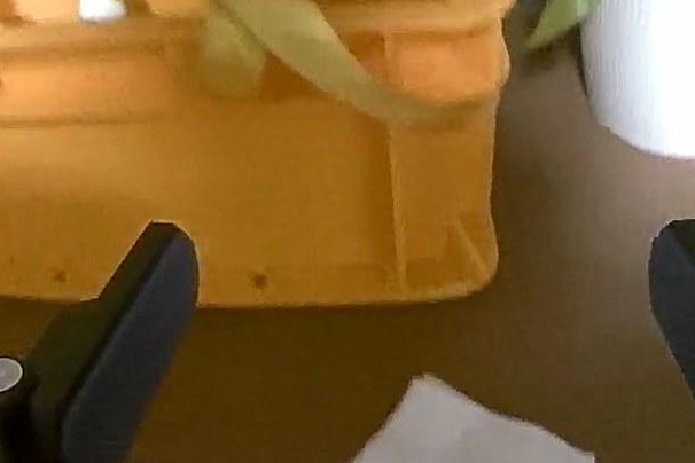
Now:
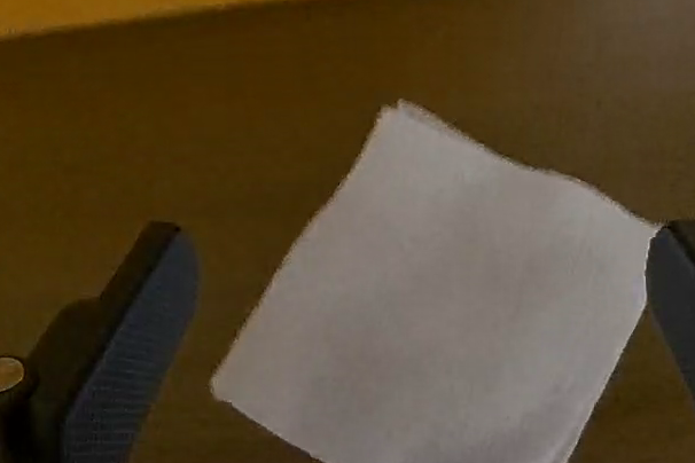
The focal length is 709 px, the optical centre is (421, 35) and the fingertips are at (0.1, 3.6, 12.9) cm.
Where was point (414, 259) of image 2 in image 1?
out of view
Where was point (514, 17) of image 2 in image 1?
[503, 322]
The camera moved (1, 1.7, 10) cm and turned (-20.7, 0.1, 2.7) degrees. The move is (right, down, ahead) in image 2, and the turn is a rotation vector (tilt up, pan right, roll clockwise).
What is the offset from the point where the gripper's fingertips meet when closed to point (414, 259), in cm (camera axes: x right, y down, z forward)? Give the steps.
Match in image 1: out of view, so can't triangulate
Depth by eye ≈ 15.3 cm
Right of the camera ≈ -0.2 cm
Down from the camera ≈ 5.0 cm
From the fingertips = (right, down, depth) − fingertips = (-0.2, 5.0, 15.3) − (0.1, 3.6, 12.9) = (-0.3, 1.4, 2.4) cm
Would the fingertips close on that exact spot? no
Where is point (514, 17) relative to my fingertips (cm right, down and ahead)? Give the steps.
Match in image 1: (503, 322)
Lens distortion: too large to triangulate
Depth by eye ≈ 19.6 cm
Right of the camera = (x − centre x) × depth / focal length = (514 − 421) × 19.6 / 709 = 2.6 cm
Down from the camera = (y − centre y) × depth / focal length = (17 − 35) × 19.6 / 709 = -0.5 cm
From the fingertips = (right, down, depth) − fingertips = (2.6, -0.5, 19.6) − (0.1, 3.6, 12.9) = (2.5, -4.1, 6.7) cm
Would the fingertips close on that exact spot? no
